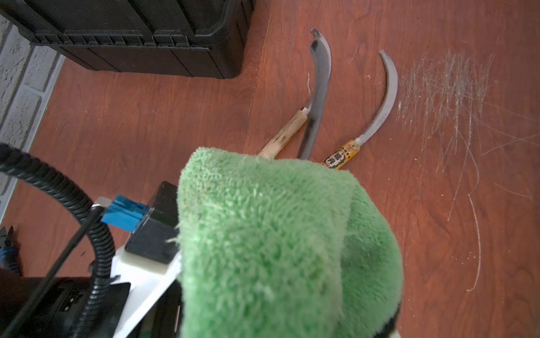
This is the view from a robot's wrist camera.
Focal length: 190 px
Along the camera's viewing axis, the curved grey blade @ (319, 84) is 13 inches out.
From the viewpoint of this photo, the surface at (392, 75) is 12 inches away.
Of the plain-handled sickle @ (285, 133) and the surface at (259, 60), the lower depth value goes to the plain-handled sickle @ (285, 133).
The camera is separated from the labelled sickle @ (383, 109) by 12 inches.
